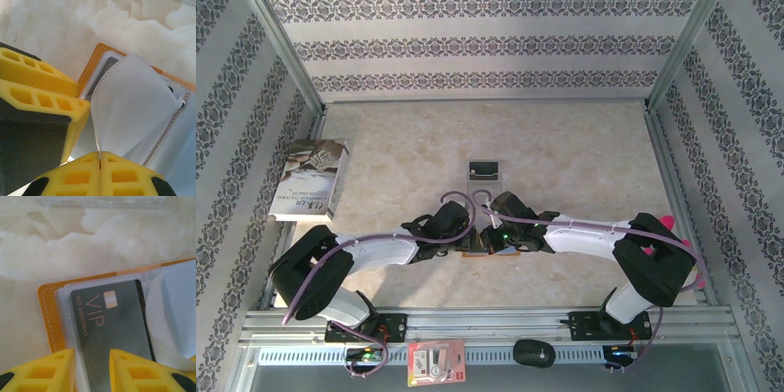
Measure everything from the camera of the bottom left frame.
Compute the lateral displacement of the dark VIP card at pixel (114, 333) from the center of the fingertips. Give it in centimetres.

1.5 cm to the right

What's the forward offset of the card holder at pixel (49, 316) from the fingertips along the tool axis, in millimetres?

approx. 19 mm

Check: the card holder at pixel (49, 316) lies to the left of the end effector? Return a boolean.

true

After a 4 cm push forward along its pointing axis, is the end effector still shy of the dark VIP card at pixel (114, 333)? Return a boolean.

false

